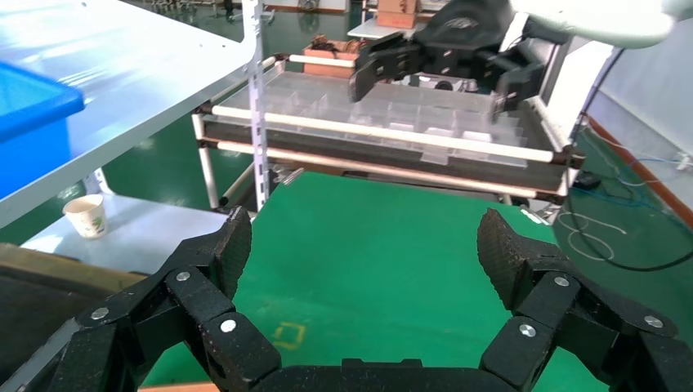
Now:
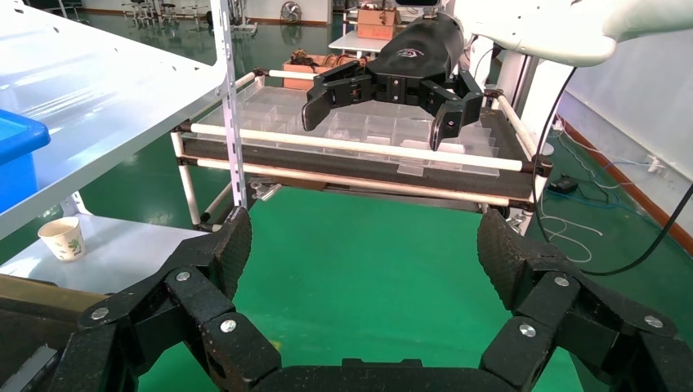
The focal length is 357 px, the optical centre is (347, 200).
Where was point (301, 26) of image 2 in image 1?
[319, 14]
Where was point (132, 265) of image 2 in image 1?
[152, 245]
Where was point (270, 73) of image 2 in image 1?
[291, 57]
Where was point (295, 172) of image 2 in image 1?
[316, 158]
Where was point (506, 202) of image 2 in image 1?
[532, 195]
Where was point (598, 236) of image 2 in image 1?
[621, 234]
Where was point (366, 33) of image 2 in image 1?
[386, 21]
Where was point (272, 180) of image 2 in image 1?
[290, 166]
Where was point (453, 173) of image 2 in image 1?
[479, 163]
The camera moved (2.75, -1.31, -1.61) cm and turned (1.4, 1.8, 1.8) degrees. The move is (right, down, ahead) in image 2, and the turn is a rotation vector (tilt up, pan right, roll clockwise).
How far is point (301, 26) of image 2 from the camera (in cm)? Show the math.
Same point in image 1: (319, 14)
Lens distortion: small
With the camera's turn undone = (319, 14) rotated by (-1.4, -1.8, -1.8) degrees = (302, 26)
Parallax in x = 302 − 301 = 1 px, too small to triangulate
Depth by eye ≈ 544.9 cm
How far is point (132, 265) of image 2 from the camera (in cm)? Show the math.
Same point in image 1: (152, 245)
Lens distortion: small
With the camera's turn undone = (152, 245) rotated by (-1.4, -1.8, -1.8) degrees = (138, 261)
Parallax in x = 138 − 132 = 6 px, too small to triangulate
Depth by eye ≈ 80.7 cm
